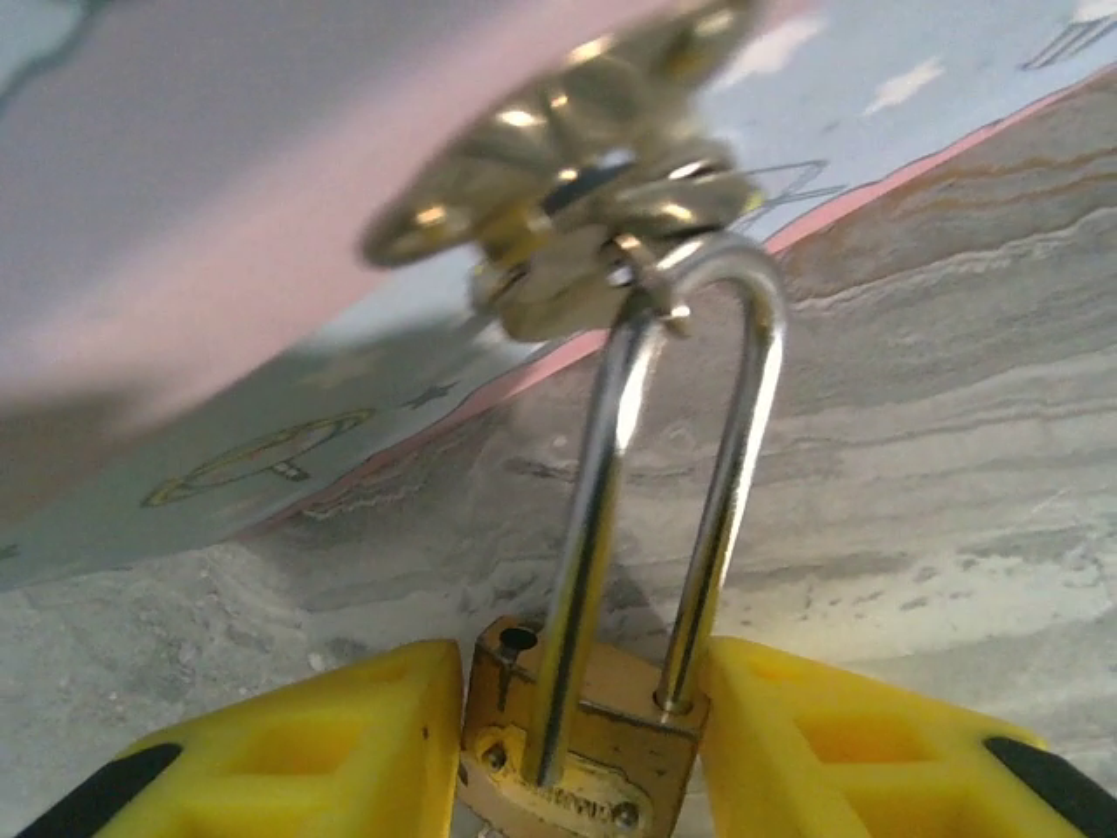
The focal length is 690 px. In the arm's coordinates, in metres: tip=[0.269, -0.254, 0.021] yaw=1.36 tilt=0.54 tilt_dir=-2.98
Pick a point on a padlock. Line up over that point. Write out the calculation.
Padlock: at (580, 732)
Where the gripper would land: (576, 677)
Offset right in the image ≈ 0.003 m
Offset up in the image ≈ -0.003 m
Image right, in the arm's axes = (cos(yaw), sin(yaw)) = (cos(1.36), sin(1.36)) = (0.209, 0.978)
Image up, in the arm's axes = (-sin(yaw), cos(yaw)) = (-0.978, 0.209)
Move = offset right × image right + offset up × image up = 0.003 × (0.209, 0.978) + (-0.003) × (-0.978, 0.209) = (0.004, 0.002) m
New position = tip + move = (0.269, -0.254) + (0.004, 0.002) = (0.273, -0.252) m
Distance to move = √(0.004² + 0.002²) = 0.004 m
Lined up before moving (within 0.02 m)? 0.004 < 0.02, so yes
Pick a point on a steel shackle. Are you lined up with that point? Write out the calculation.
Steel shackle: at (716, 257)
Where the gripper would land: (576, 677)
Offset right in the image ≈ 0.020 m
Offset up in the image ≈ 0.047 m
Image right, in the arm's axes = (cos(yaw), sin(yaw)) = (cos(1.36), sin(1.36)) = (0.209, 0.978)
Image up, in the arm's axes = (-sin(yaw), cos(yaw)) = (-0.978, 0.209)
Move = offset right × image right + offset up × image up = 0.020 × (0.209, 0.978) + 0.047 × (-0.978, 0.209) = (-0.042, 0.029) m
New position = tip + move = (0.269, -0.254) + (-0.042, 0.029) = (0.227, -0.225) m
Distance to move = √((-0.042)² + 0.029²) = 0.051 m
Lined up (within 0.02 m)? 0.051 ≥ 0.02, so no
